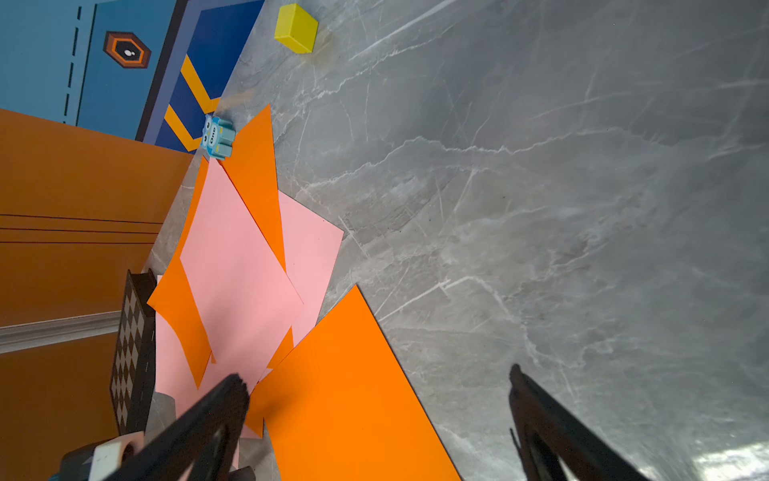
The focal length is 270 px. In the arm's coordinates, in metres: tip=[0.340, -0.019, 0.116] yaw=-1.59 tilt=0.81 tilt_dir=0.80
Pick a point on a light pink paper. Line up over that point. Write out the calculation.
Light pink paper: pixel (244, 293)
Where the gripper would land: (475, 324)
Gap right in the image ≈ -0.306 m
Gap up in the image ≈ -0.009 m, ignoring height (the point only appears above the landing spot because of the viewpoint)
Image right, in the arm's axes = (cos(yaw), sin(yaw)) = (cos(-1.59), sin(-1.59)) = (-0.019, -1.000)
Image up, in the arm's axes = (-sin(yaw), cos(yaw)) = (1.000, -0.019)
Move = gap right × image right + gap up × image up = -0.306 × (-0.019, -1.000) + (-0.009) × (1.000, -0.019) = (-0.003, 0.306) m
Target = tip + move = (0.340, -0.019) + (-0.003, 0.306) = (0.337, 0.287) m
Distance to move = √((-0.003)² + 0.306²) = 0.306 m
Lined up before moving (within 0.02 m)? 0.306 ≥ 0.02, so no
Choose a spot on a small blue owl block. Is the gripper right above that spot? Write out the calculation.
Small blue owl block: pixel (217, 139)
Where the gripper would land: (475, 324)
Gap right in the image ≈ -0.357 m
Gap up in the image ≈ 0.194 m
Image right, in the arm's axes = (cos(yaw), sin(yaw)) = (cos(-1.59), sin(-1.59)) = (-0.019, -1.000)
Image up, in the arm's axes = (-sin(yaw), cos(yaw)) = (1.000, -0.019)
Move = gap right × image right + gap up × image up = -0.357 × (-0.019, -1.000) + 0.194 × (1.000, -0.019) = (0.201, 0.353) m
Target = tip + move = (0.340, -0.019) + (0.201, 0.353) = (0.541, 0.334) m
Distance to move = √(0.201² + 0.353²) = 0.406 m
Lined up (within 0.02 m)? 0.406 ≥ 0.02, so no
